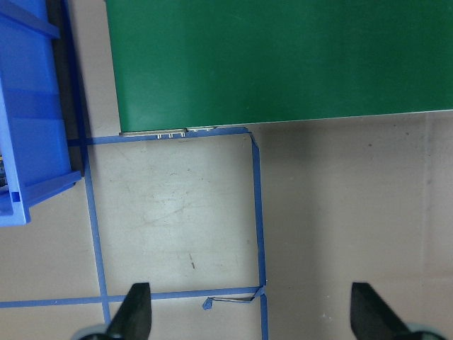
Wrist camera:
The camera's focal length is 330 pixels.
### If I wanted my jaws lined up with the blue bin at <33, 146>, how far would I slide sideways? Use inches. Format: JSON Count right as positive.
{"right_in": -9.2}

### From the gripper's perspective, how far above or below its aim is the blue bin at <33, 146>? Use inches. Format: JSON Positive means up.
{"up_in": 2.4}

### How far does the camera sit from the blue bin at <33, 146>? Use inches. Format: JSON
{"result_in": 14.6}

